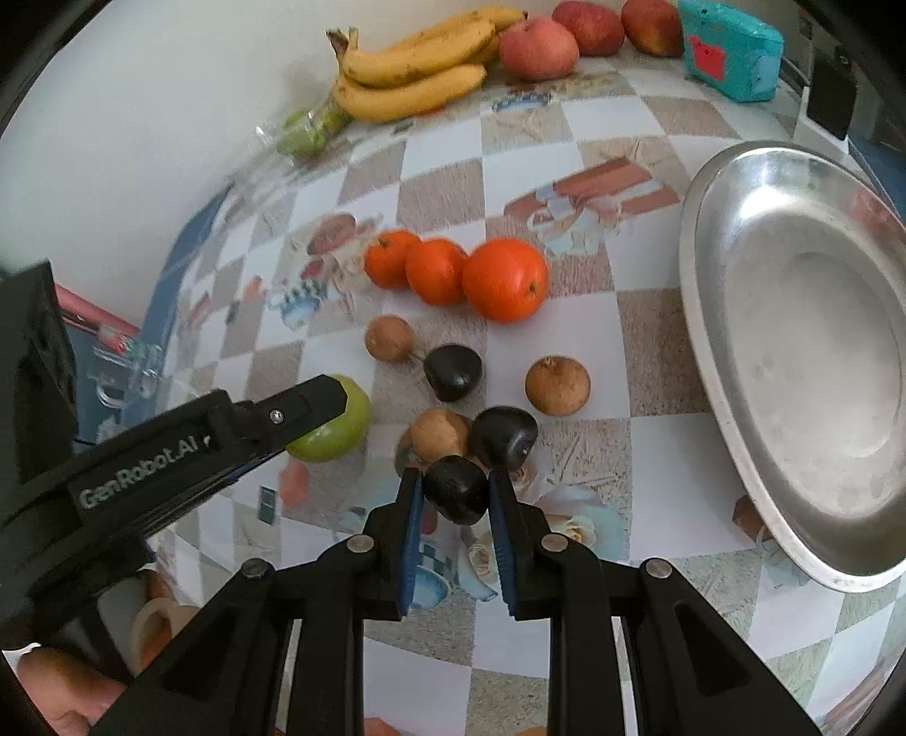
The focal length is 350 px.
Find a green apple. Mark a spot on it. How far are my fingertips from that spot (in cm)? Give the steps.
Where the fingertips would meet: at (454, 485), depth: about 12.9 cm
Green apple: at (334, 431), depth: about 14.5 cm
Forward = object depth - fingertip depth = 14.5 - 12.9 = 1.6 cm
Right of the fingertips: about -5.2 cm
Down from the fingertips: about -1.8 cm
Straight-line distance = sqrt(forward^2 + right^2 + down^2) = sqrt(1.6^2 + (-5.2)^2 + (-1.8)^2) = 5.7 cm
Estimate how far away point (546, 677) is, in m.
0.114
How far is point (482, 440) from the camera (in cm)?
14.1
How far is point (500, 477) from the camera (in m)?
0.112
